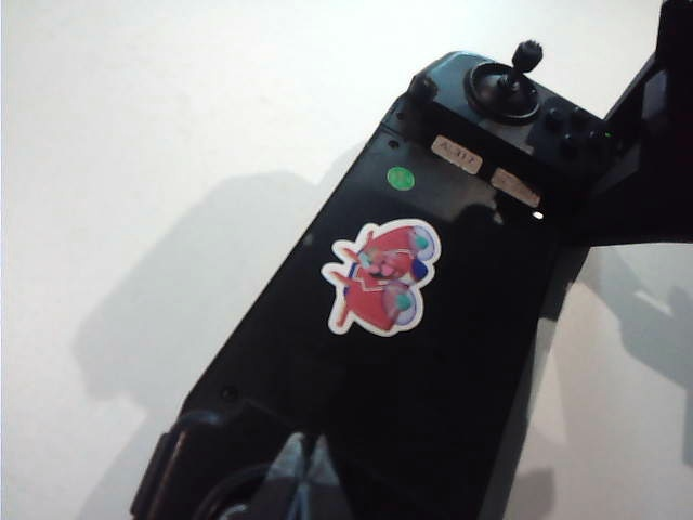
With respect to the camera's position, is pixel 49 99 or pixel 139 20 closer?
pixel 49 99

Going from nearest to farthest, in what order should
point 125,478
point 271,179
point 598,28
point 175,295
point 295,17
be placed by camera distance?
1. point 125,478
2. point 175,295
3. point 271,179
4. point 295,17
5. point 598,28

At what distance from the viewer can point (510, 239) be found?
171 mm

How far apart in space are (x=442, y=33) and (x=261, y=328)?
20.4cm

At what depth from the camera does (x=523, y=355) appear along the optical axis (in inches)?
5.94

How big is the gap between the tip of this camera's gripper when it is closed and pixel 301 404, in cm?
3.2

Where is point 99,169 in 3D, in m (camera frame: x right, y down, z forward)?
(-0.088, -0.032, 0.170)

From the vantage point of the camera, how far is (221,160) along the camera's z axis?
7.36 inches

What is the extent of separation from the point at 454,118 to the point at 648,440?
5.62 inches

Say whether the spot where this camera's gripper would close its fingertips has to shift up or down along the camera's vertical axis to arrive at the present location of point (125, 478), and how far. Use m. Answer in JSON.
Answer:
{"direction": "down", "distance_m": 0.020}

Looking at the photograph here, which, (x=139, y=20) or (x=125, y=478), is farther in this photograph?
(x=139, y=20)

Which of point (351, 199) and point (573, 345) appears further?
point (573, 345)

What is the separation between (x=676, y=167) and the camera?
0.440 ft

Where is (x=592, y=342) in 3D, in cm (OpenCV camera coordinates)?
(9.7, 3.3, 20.1)

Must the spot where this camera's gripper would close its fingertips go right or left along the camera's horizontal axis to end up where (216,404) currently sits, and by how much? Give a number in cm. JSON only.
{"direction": "left", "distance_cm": 2.5}

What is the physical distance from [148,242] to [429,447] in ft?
0.360

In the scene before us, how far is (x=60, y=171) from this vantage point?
16.5 centimetres

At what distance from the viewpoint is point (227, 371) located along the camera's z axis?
0.417ft

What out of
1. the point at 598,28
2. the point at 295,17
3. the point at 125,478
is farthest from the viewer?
the point at 598,28

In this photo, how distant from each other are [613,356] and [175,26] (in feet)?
0.748

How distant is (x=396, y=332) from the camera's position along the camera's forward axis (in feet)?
0.471

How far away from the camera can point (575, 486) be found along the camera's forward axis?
0.171 meters

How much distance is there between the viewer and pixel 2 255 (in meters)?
0.148

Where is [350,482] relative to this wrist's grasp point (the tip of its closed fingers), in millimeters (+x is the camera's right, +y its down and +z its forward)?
(8, 15, 23)

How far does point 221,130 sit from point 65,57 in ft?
0.206

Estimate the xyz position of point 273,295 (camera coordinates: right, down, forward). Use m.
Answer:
(-0.024, 0.010, 0.142)

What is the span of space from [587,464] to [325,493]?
0.134m
